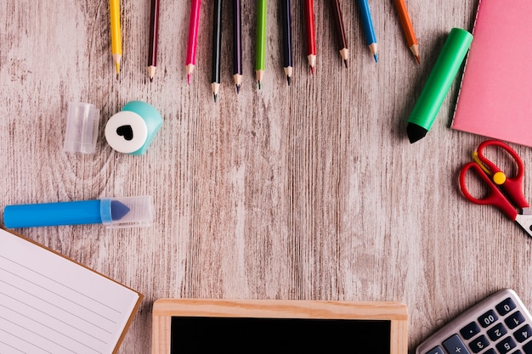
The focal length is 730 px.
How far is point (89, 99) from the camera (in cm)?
56.1
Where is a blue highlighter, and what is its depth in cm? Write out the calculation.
Location: (82, 213)
Opposite edges: (3, 216), (151, 210)
Apparent span = √((151 − 3)² + (216 − 210)²) = 148 px
True span ≈ 11.2 cm
Distance = focal length × true span / apparent span = 730 × 11.2 / 148 = 55.2 cm
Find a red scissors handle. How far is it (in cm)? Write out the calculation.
Location: (509, 182)
Opposite edges: (487, 140), (528, 206)
Apparent span = √((528 − 487)² + (206 − 140)²) = 78 px
True span ≈ 5.9 cm
Distance = focal length × true span / apparent span = 730 × 5.9 / 78 = 55.2 cm
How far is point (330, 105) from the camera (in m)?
0.561
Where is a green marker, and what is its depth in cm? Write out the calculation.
Location: (438, 83)
Opposite edges: (410, 143), (464, 30)
Apparent span = √((464 − 410)² + (143 − 30)²) = 125 px
True span ≈ 9.3 cm
Distance = focal length × true span / apparent span = 730 × 9.3 / 125 = 54.3 cm
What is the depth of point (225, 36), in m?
0.561
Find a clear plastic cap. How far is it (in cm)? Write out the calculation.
Location: (127, 211)
Opposite edges: (100, 212), (152, 210)
Apparent span = √((152 − 100)² + (212 − 210)²) = 52 px
True span ≈ 4.0 cm
Distance = focal length × true span / apparent span = 730 × 4.0 / 52 = 56.2 cm
